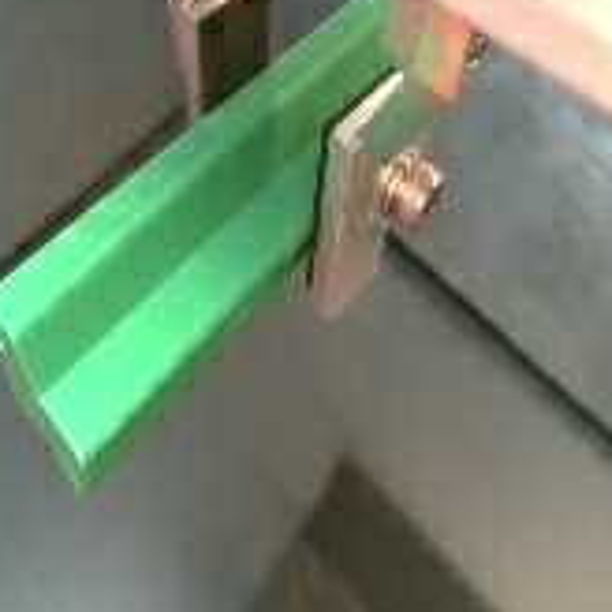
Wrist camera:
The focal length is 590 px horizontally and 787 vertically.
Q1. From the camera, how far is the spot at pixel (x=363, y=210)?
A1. Around 12.5cm.

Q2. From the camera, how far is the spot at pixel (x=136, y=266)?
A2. Around 11.6cm.

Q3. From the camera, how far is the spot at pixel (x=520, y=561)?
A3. Around 30.3cm.

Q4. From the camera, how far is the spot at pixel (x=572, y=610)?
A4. Around 29.5cm.

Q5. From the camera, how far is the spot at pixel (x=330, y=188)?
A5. Around 12.2cm.

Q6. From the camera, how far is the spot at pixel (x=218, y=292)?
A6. Around 12.3cm.

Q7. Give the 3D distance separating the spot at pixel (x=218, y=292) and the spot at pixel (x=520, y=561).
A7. Around 24.0cm.

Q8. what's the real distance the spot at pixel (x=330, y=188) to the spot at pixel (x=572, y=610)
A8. Around 25.0cm.

